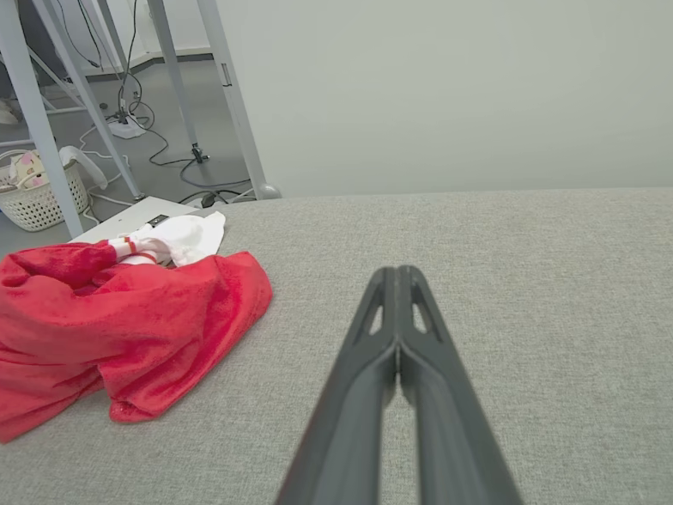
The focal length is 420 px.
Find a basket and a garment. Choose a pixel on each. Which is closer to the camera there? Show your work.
Basket: at (34, 197), depth ≈ 104.0 cm
Garment: at (99, 325), depth ≈ 21.0 cm
Compare the depths: 21.0 < 104.0
Closer to the camera: garment
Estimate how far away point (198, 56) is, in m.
2.379
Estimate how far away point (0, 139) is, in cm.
162.4
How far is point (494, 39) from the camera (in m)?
0.515
